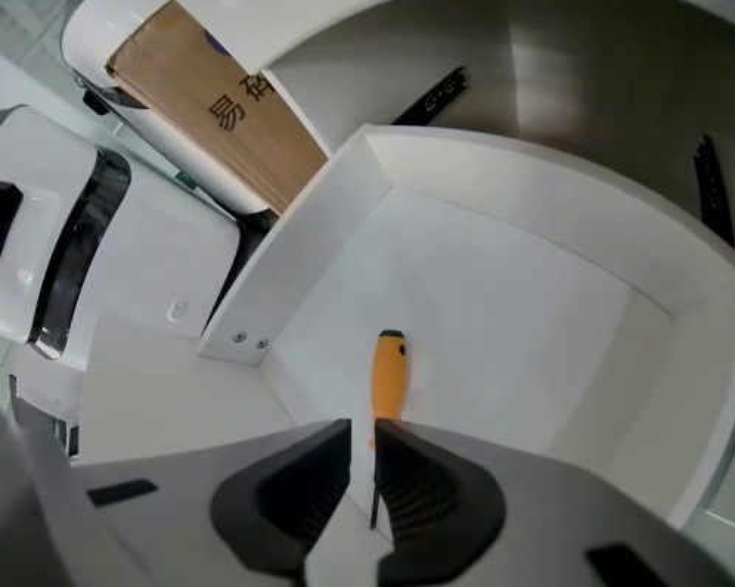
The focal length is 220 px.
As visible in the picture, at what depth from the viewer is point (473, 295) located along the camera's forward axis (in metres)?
0.18

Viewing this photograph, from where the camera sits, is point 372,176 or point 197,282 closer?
point 372,176

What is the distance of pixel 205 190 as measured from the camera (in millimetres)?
576

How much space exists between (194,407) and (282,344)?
123mm

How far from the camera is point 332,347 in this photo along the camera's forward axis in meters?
0.22

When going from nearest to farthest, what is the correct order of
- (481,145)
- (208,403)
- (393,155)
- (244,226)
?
1. (481,145)
2. (208,403)
3. (393,155)
4. (244,226)

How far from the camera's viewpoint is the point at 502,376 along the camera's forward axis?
150mm

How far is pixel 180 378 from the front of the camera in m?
0.16

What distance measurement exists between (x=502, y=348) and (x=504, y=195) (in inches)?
4.75

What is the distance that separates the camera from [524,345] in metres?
0.15

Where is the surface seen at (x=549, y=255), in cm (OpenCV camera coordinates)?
(15.1, -3.3, 15.7)

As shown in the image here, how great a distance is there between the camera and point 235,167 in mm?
266

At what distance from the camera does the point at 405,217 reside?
23.4 centimetres

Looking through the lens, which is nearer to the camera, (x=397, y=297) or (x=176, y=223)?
(x=397, y=297)

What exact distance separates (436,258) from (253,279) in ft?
0.59

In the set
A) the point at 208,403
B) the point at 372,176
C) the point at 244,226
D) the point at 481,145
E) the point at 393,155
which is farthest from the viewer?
the point at 244,226

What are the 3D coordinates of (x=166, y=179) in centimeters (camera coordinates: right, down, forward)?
(-53.3, -31.5, 43.6)

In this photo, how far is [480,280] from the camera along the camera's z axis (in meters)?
0.18

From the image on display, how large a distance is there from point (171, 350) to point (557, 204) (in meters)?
0.36

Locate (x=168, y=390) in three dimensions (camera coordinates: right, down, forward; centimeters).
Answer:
(-17.0, 8.1, 14.1)

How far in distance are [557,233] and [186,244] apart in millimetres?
707

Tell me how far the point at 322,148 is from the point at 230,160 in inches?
5.74
